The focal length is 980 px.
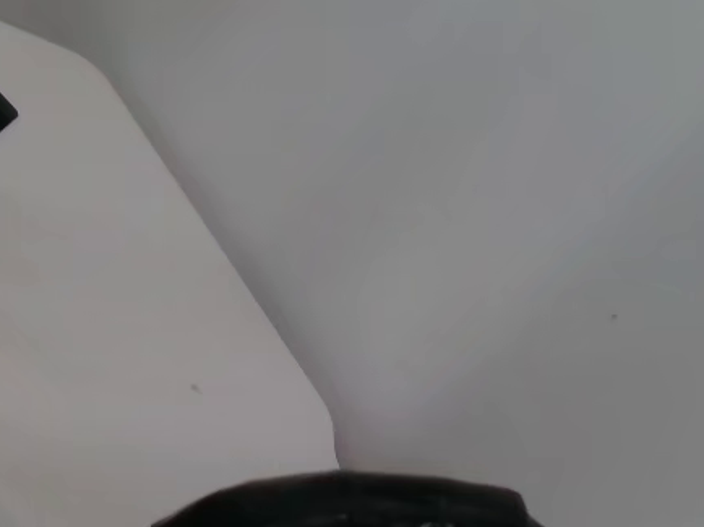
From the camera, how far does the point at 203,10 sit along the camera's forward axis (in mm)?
728

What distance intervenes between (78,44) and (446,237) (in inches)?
17.45

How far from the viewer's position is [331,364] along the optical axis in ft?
1.883

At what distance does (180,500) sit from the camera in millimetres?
400

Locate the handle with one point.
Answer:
(351,526)

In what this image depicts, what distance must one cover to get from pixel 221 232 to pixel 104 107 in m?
0.139

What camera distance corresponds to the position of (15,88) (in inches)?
25.28

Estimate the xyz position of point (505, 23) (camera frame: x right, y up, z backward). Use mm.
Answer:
(84, 132, -539)

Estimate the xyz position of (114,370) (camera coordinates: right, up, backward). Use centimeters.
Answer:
(-10.6, -4.8, -44.6)

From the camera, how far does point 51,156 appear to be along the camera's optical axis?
589mm

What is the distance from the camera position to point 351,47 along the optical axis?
0.616 meters

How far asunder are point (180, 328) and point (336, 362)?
0.328 ft

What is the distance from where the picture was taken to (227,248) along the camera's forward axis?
65.3cm

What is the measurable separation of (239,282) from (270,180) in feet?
0.245

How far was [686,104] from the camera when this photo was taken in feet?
1.507

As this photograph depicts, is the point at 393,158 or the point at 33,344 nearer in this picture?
the point at 33,344

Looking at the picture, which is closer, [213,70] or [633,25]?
[633,25]
